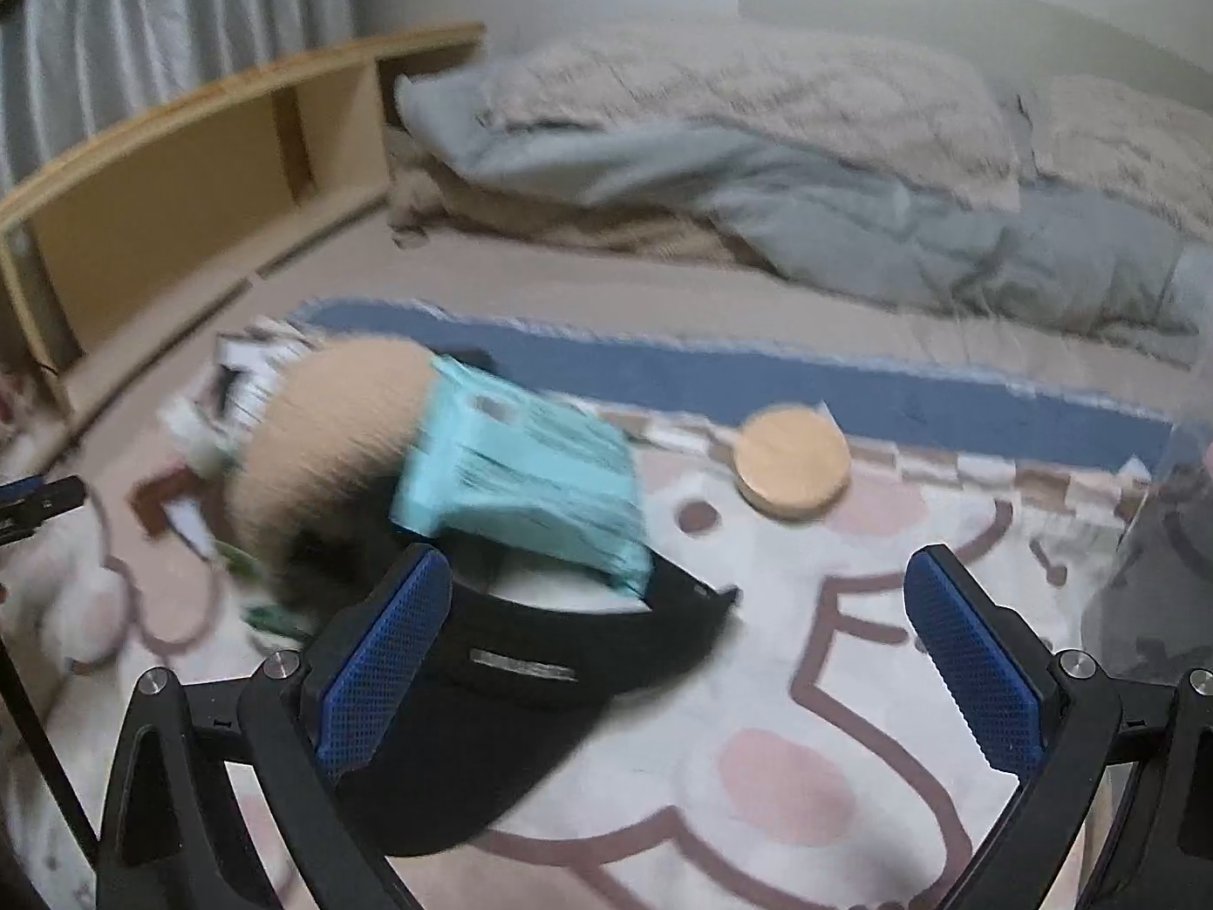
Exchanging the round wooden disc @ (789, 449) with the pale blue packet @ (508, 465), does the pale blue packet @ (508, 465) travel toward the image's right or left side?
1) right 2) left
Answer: 1) right
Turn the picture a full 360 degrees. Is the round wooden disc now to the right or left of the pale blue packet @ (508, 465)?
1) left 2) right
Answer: 2) right
